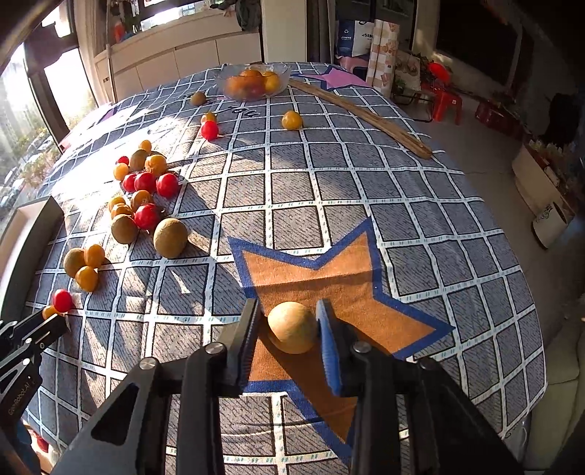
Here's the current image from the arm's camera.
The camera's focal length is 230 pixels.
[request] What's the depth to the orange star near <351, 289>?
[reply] 13.3 cm
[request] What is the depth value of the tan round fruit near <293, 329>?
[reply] 10.3 cm
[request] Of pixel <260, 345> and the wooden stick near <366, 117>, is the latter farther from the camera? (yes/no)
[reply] yes
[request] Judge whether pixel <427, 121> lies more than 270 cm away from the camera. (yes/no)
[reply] no
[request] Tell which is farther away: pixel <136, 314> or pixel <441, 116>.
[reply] pixel <441, 116>
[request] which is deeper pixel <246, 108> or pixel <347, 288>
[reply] pixel <246, 108>
